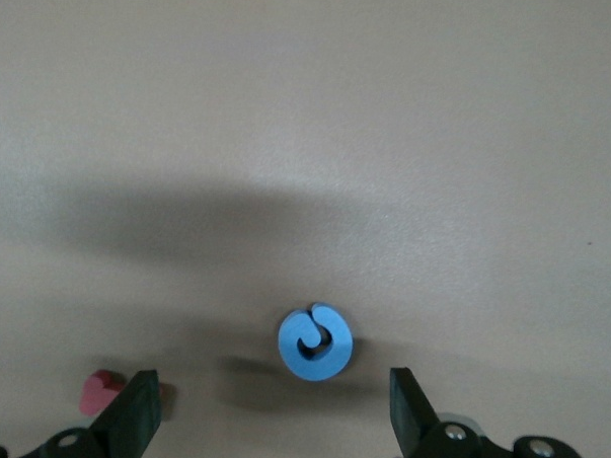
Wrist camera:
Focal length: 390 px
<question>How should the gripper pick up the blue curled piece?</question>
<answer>Center the open jaws over it, lower them to either side, and close gently on its outer edges.</answer>
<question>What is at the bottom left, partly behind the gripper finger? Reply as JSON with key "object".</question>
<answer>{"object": "small red piece with a rounded, lobed edge"}</answer>
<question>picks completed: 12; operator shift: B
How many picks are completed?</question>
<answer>12 picks are completed.</answer>
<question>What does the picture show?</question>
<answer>A blue curled piece lies on a plain pale surface between two black gripper fingers, with a red piece partly hidden behind the left finger.</answer>
<question>Tell me the distance from the viewpoint to the round blue letter at [315, 341]. In millimeters, please. Format: JSON</question>
<answer>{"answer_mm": 167}</answer>
<question>For this image, determine the depth of point [37, 23]. In millimeters, please. Format: JSON</question>
<answer>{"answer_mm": 166}</answer>
<question>Estimate depth: point [373, 239]. In millimeters, please. Format: JSON</question>
<answer>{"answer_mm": 176}</answer>
